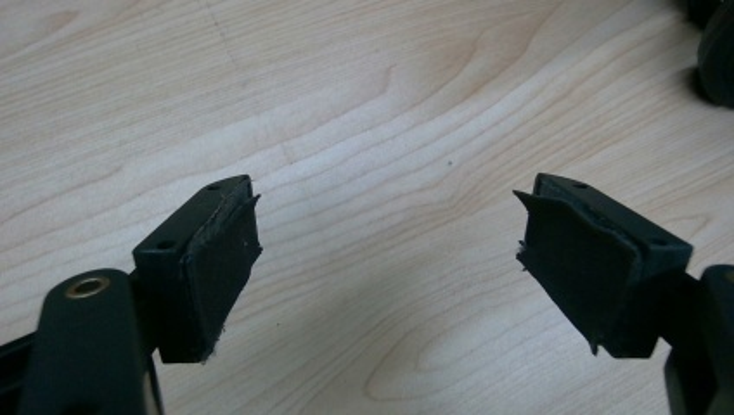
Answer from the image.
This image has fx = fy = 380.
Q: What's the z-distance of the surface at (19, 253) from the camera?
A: ~15.1 cm
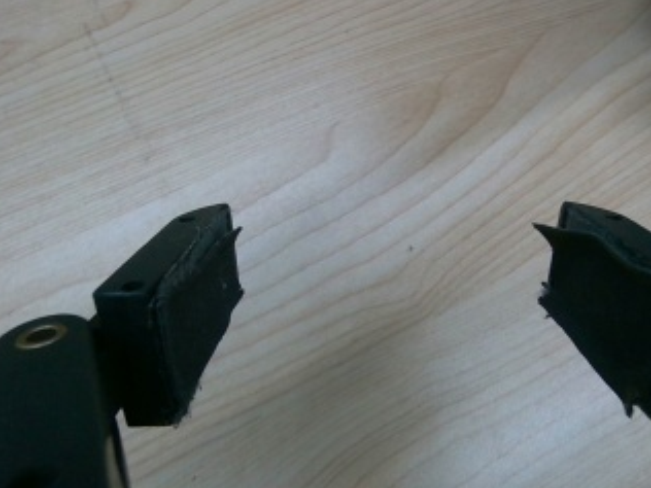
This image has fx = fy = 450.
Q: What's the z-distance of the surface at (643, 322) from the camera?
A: ~7.2 cm
